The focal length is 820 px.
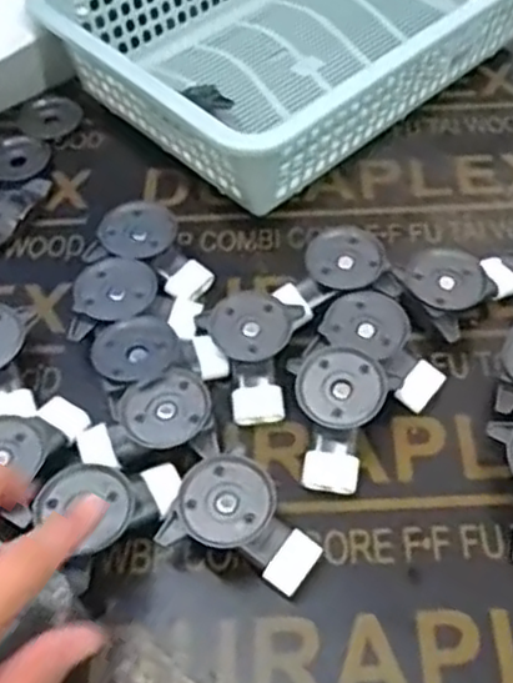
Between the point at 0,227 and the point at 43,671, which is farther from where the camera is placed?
the point at 0,227

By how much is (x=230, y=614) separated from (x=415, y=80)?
0.341 metres

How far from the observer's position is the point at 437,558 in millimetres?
375

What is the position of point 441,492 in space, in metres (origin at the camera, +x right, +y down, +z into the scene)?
(0.089, 0.073, 0.394)

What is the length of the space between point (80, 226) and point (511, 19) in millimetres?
328

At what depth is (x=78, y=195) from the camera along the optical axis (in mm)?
527

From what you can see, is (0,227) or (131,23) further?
(131,23)

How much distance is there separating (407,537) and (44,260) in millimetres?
271

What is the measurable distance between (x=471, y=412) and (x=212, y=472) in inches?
5.50

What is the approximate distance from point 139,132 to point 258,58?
0.373 ft

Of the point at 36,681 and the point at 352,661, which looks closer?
the point at 36,681

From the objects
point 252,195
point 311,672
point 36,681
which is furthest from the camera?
point 252,195

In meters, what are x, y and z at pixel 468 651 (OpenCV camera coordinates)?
(0.090, 0.132, 0.350)

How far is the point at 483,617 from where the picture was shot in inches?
14.12

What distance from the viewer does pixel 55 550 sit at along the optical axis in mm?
317

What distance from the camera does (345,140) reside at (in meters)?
0.504

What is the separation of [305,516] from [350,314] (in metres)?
0.107

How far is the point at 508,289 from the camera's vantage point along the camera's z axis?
0.453 metres

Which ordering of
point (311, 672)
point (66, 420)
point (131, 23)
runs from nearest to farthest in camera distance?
1. point (311, 672)
2. point (66, 420)
3. point (131, 23)

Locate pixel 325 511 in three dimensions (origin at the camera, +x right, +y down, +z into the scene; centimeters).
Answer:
(3.3, 8.0, 38.9)

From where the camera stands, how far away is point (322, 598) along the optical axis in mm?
367

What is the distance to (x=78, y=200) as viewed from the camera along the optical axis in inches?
20.68

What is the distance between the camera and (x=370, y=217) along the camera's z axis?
0.502 metres
